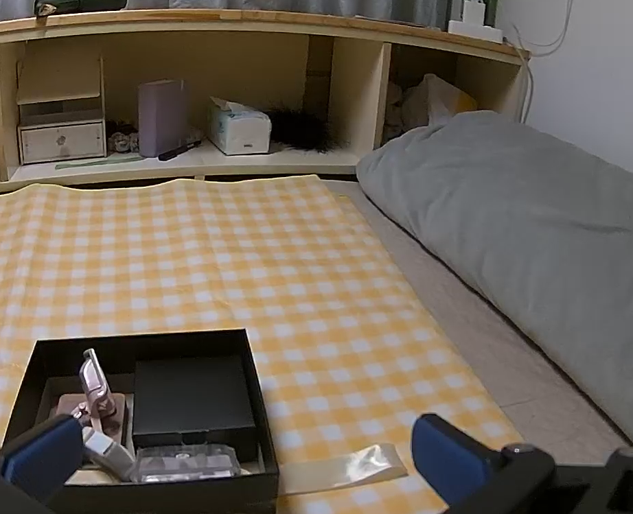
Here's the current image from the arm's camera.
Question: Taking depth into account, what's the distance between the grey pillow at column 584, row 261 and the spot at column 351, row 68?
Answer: 25.7 in

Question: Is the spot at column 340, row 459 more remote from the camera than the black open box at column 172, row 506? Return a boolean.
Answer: true

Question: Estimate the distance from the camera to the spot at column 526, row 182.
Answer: 28.2 in

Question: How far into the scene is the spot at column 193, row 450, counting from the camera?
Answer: 14.0 in

